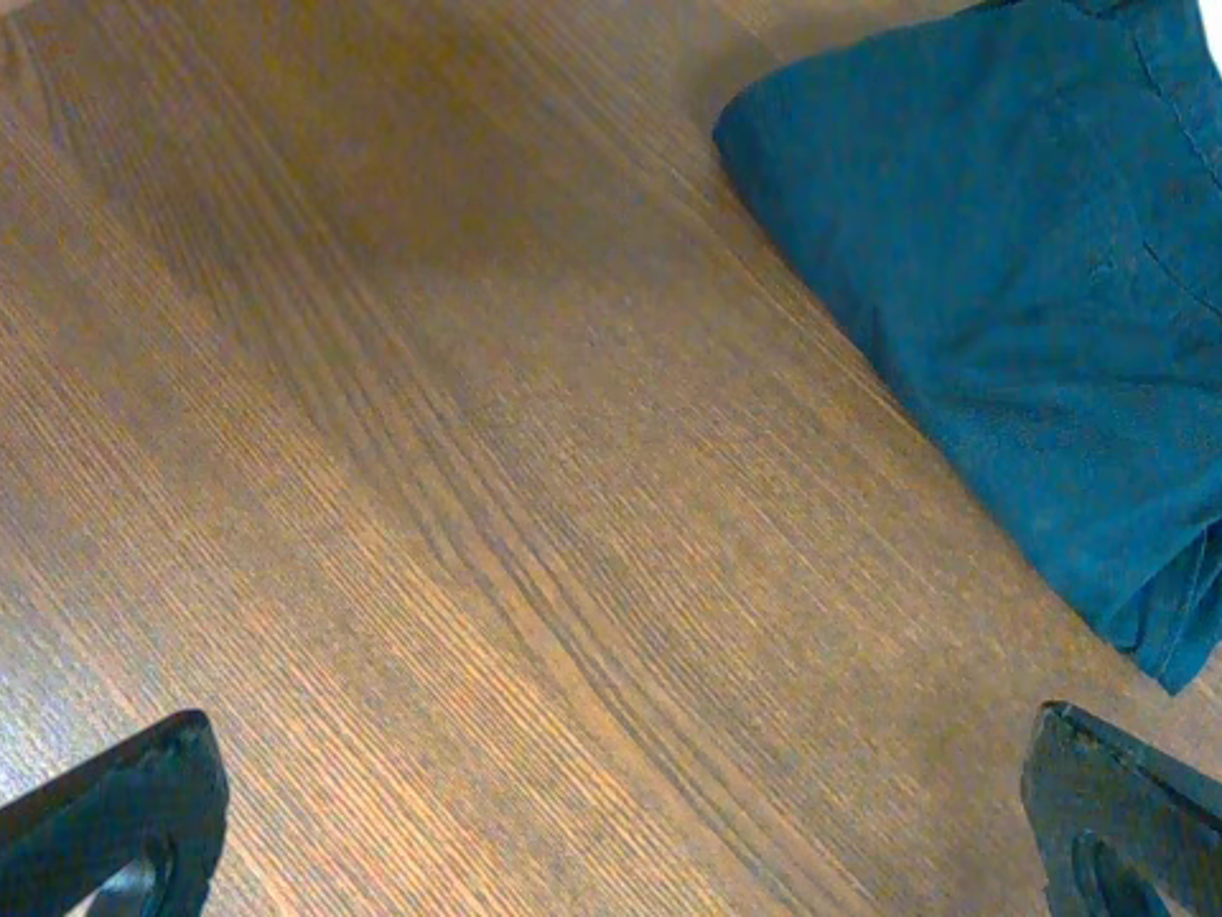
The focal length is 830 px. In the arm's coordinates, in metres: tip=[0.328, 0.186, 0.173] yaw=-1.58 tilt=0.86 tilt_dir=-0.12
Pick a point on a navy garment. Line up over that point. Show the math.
Navy garment: pixel (1134, 304)
Going straight down, the gripper lands at: (550, 787)
Gap right in the picture ≈ 0.216 m
Gap up in the picture ≈ 0.177 m
Picture right, in the arm's axes = (cos(yaw), sin(yaw)) = (cos(-1.58), sin(-1.58)) = (-0.009, -1.000)
Picture up, in the arm's axes = (-sin(yaw), cos(yaw)) = (1.000, -0.009)
Move = gap right × picture right + gap up × picture up = 0.216 × (-0.009, -1.000) + 0.177 × (1.000, -0.009) = (0.175, -0.218) m
New position = tip + move = (0.328, 0.186) + (0.175, -0.218) = (0.503, -0.032) m
Length of the move = √(0.175² + (-0.218)²) = 0.280 m
Already lined up (within 0.02 m)? 0.280 ≥ 0.02, so no
